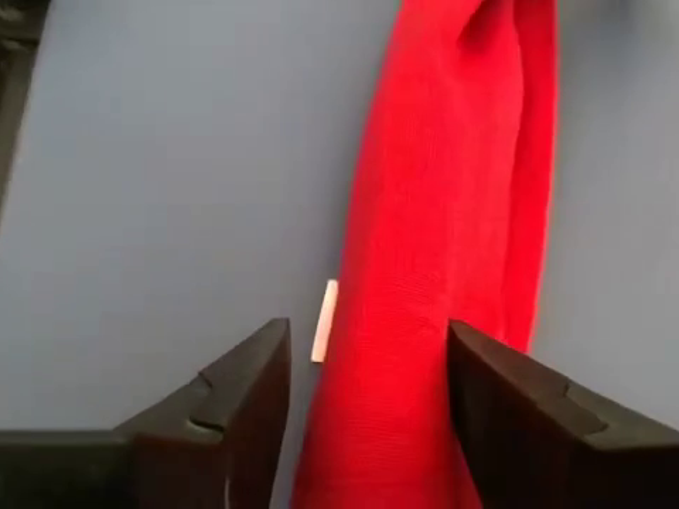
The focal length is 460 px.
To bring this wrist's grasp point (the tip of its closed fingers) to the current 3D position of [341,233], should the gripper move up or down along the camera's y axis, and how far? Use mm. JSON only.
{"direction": "up", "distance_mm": 26}

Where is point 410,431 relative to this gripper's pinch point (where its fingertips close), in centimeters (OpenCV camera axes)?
(0.8, 1.7, -1.4)

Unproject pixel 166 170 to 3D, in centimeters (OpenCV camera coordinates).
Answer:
(-5.4, -2.6, 14.3)

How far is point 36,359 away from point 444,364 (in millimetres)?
103

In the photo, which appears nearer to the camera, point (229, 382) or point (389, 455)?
point (229, 382)

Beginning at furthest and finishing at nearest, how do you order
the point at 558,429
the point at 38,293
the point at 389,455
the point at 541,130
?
1. the point at 541,130
2. the point at 38,293
3. the point at 389,455
4. the point at 558,429

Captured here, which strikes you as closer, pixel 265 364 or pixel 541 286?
pixel 265 364

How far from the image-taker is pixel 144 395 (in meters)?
0.12

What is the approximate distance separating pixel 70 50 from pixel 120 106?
2.9cm

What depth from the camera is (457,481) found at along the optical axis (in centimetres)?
9.6

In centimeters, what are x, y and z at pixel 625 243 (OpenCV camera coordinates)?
(9.9, -0.4, 16.3)

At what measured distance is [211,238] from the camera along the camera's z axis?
13.8cm

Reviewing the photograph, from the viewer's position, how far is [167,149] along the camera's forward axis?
14.6cm

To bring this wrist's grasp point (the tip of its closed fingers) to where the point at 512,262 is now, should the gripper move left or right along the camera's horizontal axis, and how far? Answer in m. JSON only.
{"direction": "right", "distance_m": 0.046}

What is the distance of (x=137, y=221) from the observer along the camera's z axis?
136mm

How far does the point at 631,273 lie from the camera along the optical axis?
158 millimetres

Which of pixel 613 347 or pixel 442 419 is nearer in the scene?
pixel 442 419

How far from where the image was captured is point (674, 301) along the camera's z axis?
157 mm

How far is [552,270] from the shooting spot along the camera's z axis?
153 millimetres

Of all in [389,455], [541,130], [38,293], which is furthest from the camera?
[541,130]

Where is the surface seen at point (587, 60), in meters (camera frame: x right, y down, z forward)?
(0.103, -0.081, 0.194)

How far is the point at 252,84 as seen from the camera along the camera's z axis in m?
0.16

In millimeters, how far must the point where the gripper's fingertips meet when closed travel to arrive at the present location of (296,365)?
29

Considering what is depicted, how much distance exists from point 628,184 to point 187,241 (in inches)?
6.20

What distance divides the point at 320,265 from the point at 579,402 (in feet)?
0.28

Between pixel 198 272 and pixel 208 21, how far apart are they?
98 mm

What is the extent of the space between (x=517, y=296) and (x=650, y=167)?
87 millimetres
